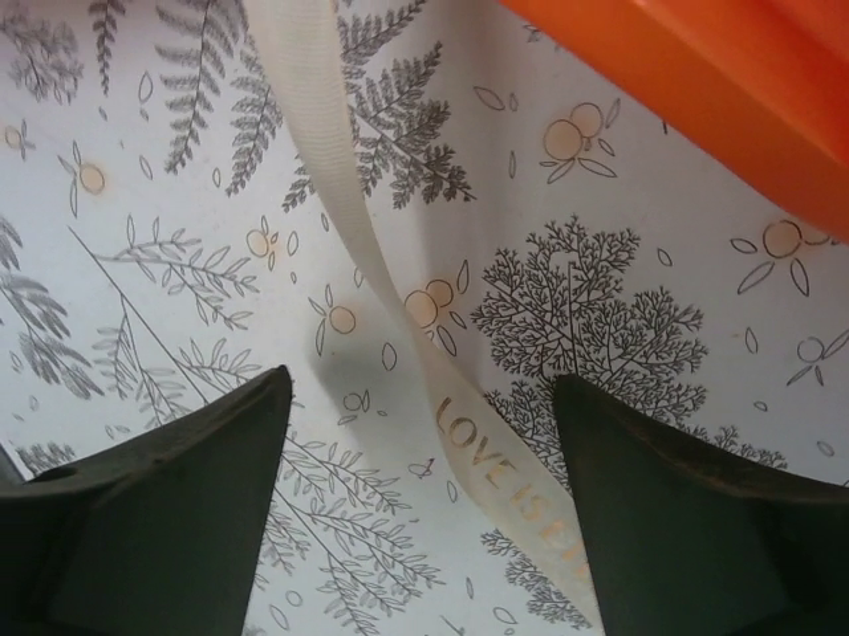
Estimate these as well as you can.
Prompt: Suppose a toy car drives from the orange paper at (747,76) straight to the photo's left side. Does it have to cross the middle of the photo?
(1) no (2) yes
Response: 2

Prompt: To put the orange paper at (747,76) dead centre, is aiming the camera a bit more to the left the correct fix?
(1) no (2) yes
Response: 1

